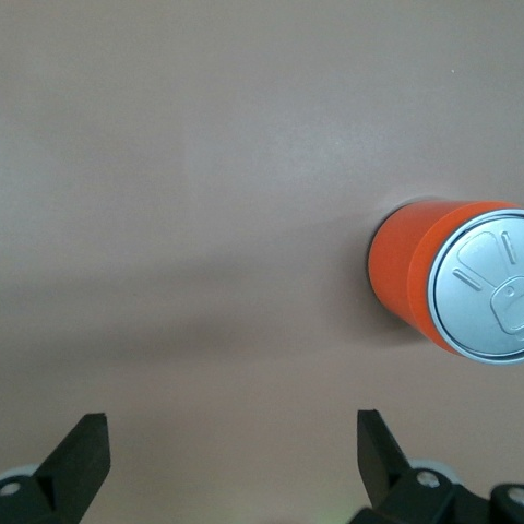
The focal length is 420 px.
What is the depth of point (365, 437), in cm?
13.7
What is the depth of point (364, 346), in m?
0.658
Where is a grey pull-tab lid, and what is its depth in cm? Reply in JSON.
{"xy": [507, 283], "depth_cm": 43.2}
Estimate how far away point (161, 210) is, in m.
0.621
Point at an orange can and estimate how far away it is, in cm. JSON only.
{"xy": [485, 277], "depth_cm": 43.3}
